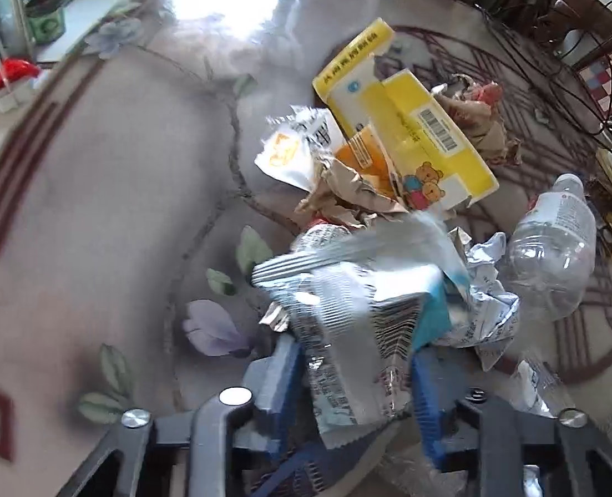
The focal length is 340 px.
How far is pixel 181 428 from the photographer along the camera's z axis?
0.07 m

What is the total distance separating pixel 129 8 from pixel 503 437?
0.41 meters

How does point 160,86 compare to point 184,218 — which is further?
point 160,86

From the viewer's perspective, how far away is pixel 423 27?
0.35 meters

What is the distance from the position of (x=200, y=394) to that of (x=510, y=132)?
349mm

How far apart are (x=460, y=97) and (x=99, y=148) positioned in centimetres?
26.3

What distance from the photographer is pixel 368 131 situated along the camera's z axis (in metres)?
0.18

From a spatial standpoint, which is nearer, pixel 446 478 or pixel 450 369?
pixel 450 369

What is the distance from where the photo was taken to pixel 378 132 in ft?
0.64

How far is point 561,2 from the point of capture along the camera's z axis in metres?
0.54

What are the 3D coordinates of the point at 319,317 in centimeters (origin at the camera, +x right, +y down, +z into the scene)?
(0.4, 2.1, 10.4)

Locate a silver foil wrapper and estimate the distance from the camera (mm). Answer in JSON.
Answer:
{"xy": [353, 319], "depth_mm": 100}

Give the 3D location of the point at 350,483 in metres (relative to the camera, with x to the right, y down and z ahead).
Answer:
(0.017, 0.115, 0.136)

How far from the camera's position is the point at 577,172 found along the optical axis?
301 millimetres

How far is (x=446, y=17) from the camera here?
0.39 metres

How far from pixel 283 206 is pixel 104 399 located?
0.14m

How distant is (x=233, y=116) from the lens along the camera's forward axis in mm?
211

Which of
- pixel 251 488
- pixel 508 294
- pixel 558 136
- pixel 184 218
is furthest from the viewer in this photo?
pixel 558 136

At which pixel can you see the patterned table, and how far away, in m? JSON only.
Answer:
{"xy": [81, 220], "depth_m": 0.160}

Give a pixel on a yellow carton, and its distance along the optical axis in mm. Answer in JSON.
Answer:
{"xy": [403, 126], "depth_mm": 189}

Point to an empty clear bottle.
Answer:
[552, 253]
